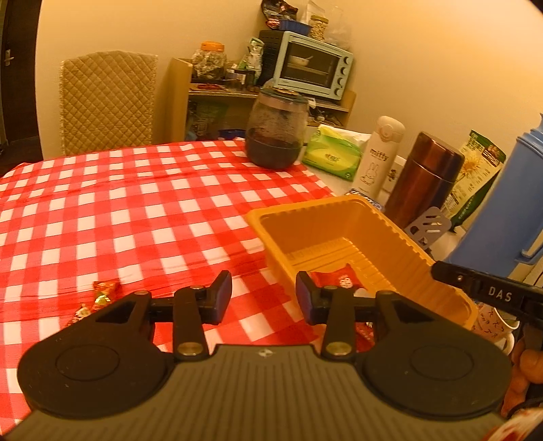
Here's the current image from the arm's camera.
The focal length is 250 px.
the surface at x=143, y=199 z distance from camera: 365 mm.
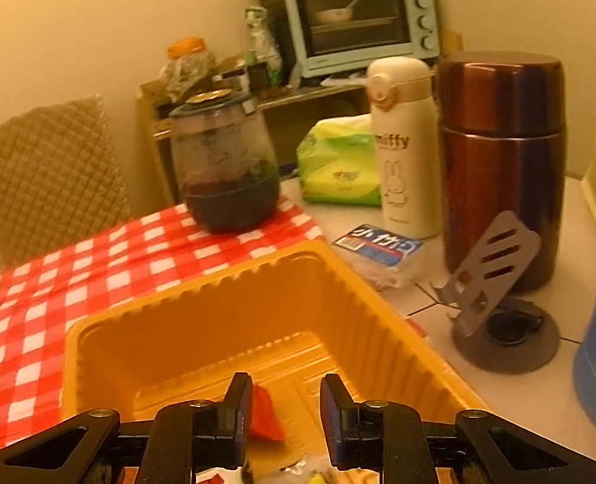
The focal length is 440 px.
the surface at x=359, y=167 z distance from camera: 543 mm.
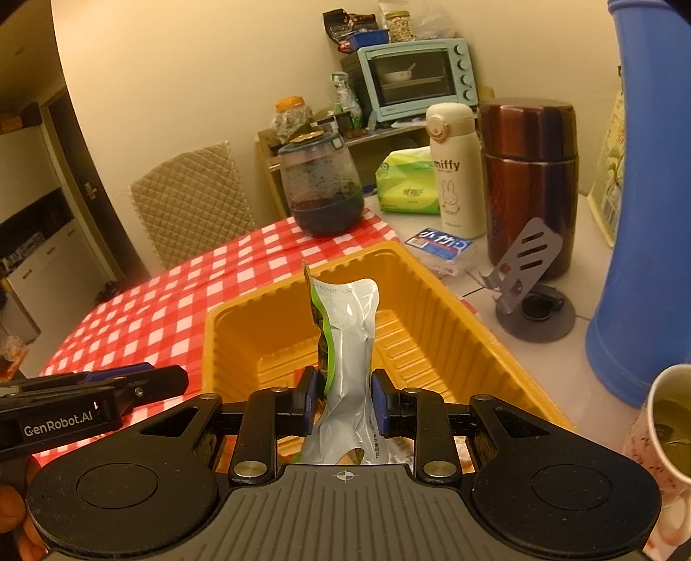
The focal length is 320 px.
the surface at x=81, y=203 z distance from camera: 2257 mm.
